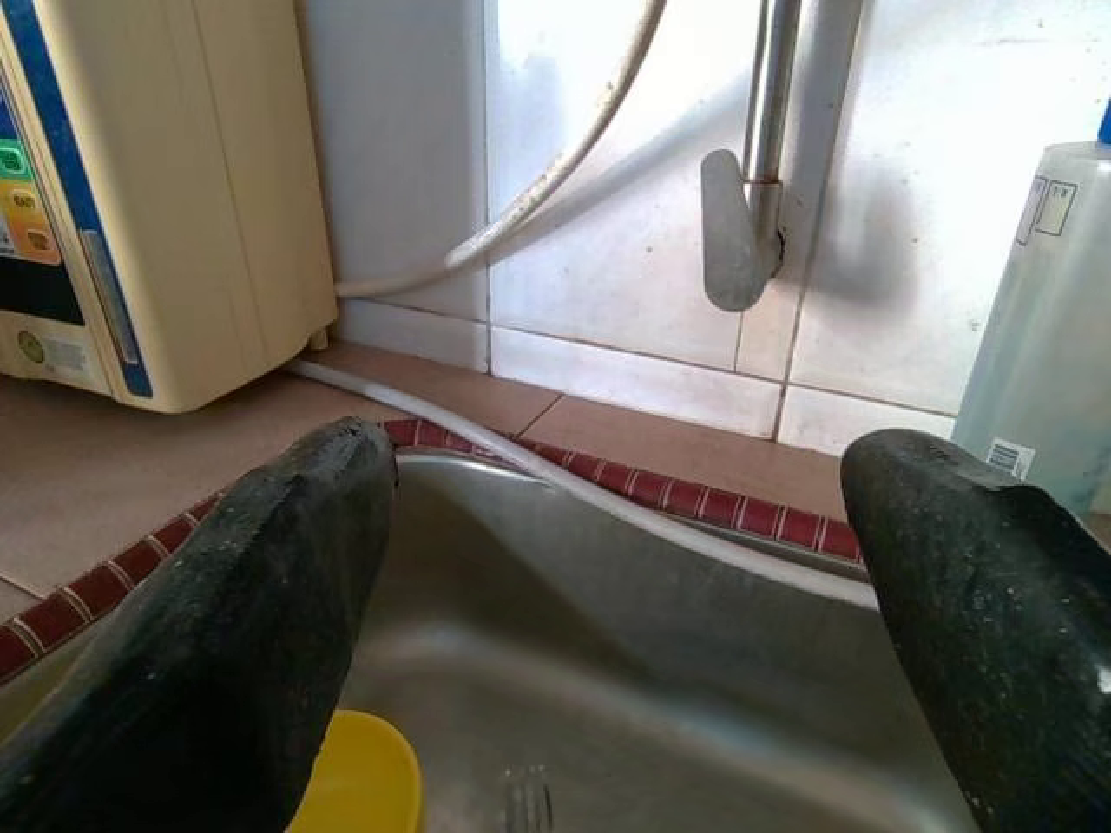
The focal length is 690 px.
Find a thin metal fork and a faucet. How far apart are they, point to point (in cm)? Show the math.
Thin metal fork: at (523, 802), depth ~ 35.3 cm
Faucet: at (742, 238), depth ~ 29.2 cm
Gap across the image ~ 29.2 cm
Depth gap = 35.3 - 29.2 = 6.1 cm
Straight-line distance = sqrt(gap across the image**2 + depth gap**2) = sqrt(29.2**2 + 6.1**2) = 29.8 cm
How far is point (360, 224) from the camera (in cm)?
46.1
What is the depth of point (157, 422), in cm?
39.8
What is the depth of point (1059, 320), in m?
0.271
